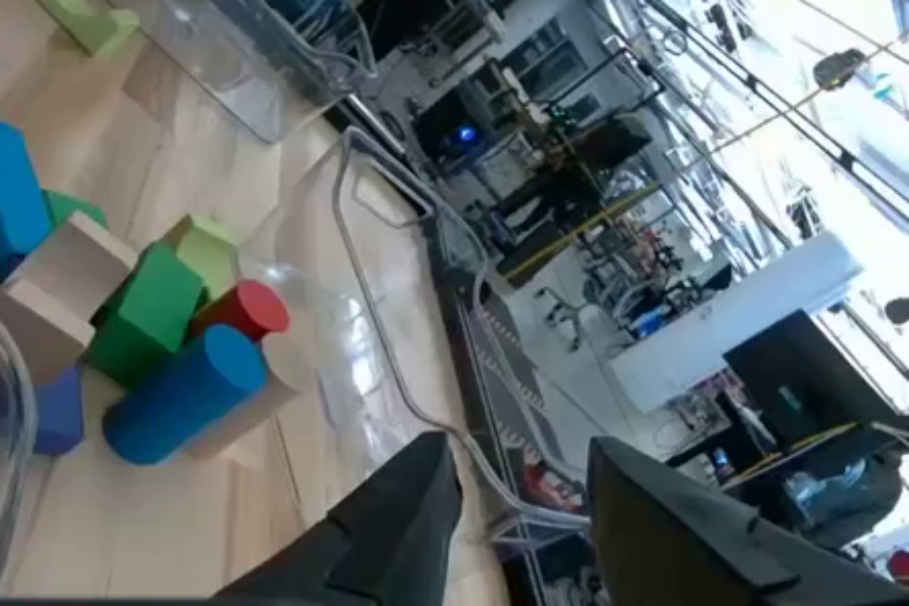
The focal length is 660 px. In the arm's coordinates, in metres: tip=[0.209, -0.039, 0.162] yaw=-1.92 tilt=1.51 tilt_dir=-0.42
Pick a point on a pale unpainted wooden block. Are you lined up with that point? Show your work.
Pale unpainted wooden block: at (78, 265)
Where the gripper would land if it went straight down: below the picture
Gap right in the picture ≈ -0.082 m
Gap up in the picture ≈ 0.145 m
Picture right, in the arm's axes = (cos(yaw), sin(yaw)) = (cos(-1.92), sin(-1.92)) = (-0.342, -0.940)
Picture up, in the arm's axes = (-sin(yaw), cos(yaw)) = (0.940, -0.342)
Move = gap right × picture right + gap up × picture up = -0.082 × (-0.342, -0.940) + 0.145 × (0.940, -0.342) = (0.164, 0.027) m
Target = tip + move = (0.209, -0.039) + (0.164, 0.027) = (0.373, -0.012) m
Distance to move = √(0.164² + 0.027²) = 0.166 m
Lined up (within 0.02 m)? 0.166 ≥ 0.02, so no
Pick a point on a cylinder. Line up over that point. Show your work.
Cylinder: at (211, 377)
Where the gripper would land if it went straight down: below the picture
Gap right in the picture ≈ -0.022 m
Gap up in the picture ≈ 0.124 m
Picture right, in the arm's axes = (cos(yaw), sin(yaw)) = (cos(-1.92), sin(-1.92)) = (-0.342, -0.940)
Picture up, in the arm's axes = (-sin(yaw), cos(yaw)) = (0.940, -0.342)
Move = gap right × picture right + gap up × picture up = -0.022 × (-0.342, -0.940) + 0.124 × (0.940, -0.342) = (0.124, -0.022) m
Target = tip + move = (0.209, -0.039) + (0.124, -0.022) = (0.333, -0.061) m
Distance to move = √(0.124² + (-0.022)²) = 0.126 m
Already lined up (within 0.02 m)? 0.126 ≥ 0.02, so no
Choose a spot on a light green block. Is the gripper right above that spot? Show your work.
Light green block: at (103, 27)
Where the gripper would land if it went straight down: below the picture
Gap right in the picture ≈ -0.193 m
Gap up in the picture ≈ 0.354 m
Picture right, in the arm's axes = (cos(yaw), sin(yaw)) = (cos(-1.92), sin(-1.92)) = (-0.342, -0.940)
Picture up, in the arm's axes = (-sin(yaw), cos(yaw)) = (0.940, -0.342)
Move = gap right × picture right + gap up × picture up = -0.193 × (-0.342, -0.940) + 0.354 × (0.940, -0.342) = (0.399, 0.060) m
Target = tip + move = (0.209, -0.039) + (0.399, 0.060) = (0.608, 0.021) m
Distance to move = √(0.399² + 0.060²) = 0.403 m
Lined up (within 0.02 m)? 0.403 ≥ 0.02, so no
